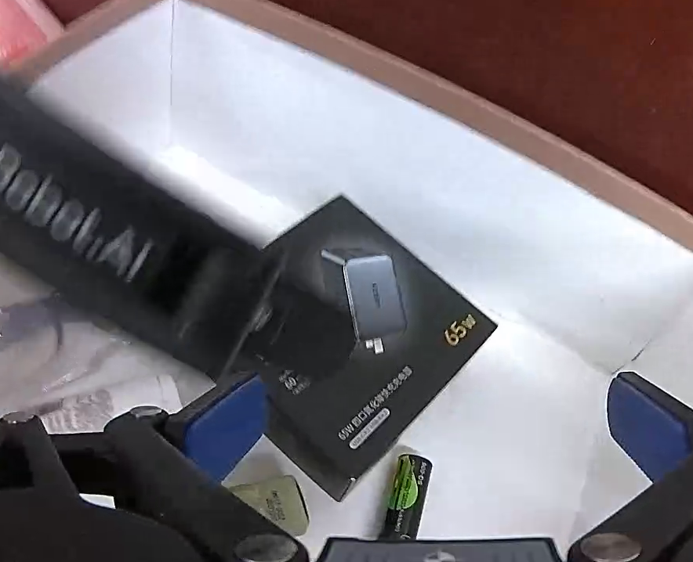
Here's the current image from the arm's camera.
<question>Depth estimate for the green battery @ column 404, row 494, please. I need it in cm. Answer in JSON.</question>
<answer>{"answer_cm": 26.8}</answer>
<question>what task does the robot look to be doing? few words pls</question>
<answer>Picking items from a box</answer>
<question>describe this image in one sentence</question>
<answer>A wrist-camera view of an open gripper with blue pads over a white-lined box holding a black 65W charger box, a black and green battery, a small olive-green object and some clear plastic packaging, with a black arm labelled Robot.AI reaching in from the left.</answer>
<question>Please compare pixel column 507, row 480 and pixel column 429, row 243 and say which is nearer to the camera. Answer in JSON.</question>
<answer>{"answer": "pixel column 507, row 480"}</answer>
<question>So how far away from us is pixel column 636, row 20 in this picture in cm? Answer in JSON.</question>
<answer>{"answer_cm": 23.0}</answer>
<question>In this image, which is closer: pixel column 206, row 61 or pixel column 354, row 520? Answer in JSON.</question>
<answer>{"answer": "pixel column 354, row 520"}</answer>
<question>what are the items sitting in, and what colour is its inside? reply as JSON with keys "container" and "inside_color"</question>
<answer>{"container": "open box", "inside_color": "white"}</answer>
